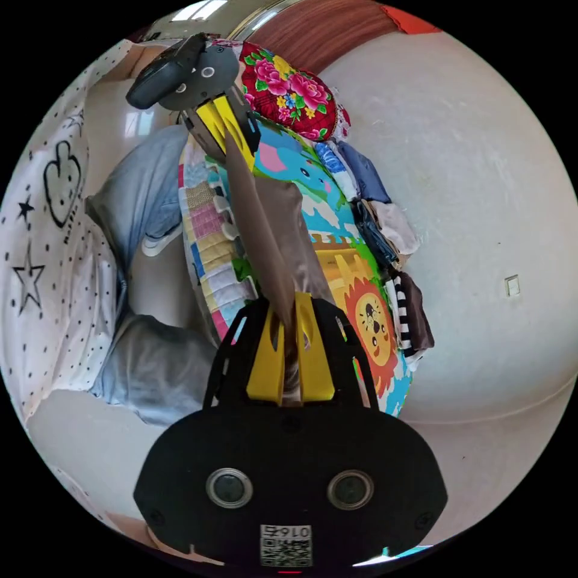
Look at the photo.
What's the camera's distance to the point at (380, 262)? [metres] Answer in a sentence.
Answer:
The photo places the point at (380, 262) at a depth of 0.832 meters.
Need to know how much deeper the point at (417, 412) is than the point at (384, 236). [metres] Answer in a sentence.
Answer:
Depth-wise, the point at (417, 412) exceeds the point at (384, 236) by 0.445 meters.
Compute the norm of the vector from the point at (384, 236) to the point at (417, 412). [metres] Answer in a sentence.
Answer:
The real-world distance between the point at (384, 236) and the point at (417, 412) is approximately 1.828 meters.
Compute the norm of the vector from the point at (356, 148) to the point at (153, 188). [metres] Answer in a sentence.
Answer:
Going straight from the point at (356, 148) to the point at (153, 188) covers 1.424 meters.
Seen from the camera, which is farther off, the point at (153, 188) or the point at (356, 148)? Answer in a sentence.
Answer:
Ranking the point at (153, 188) and the point at (356, 148) by depth, the farther comes out as the point at (356, 148).
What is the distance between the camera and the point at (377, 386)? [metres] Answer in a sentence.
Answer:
Looking through the camera, the point at (377, 386) is about 0.511 meters away.
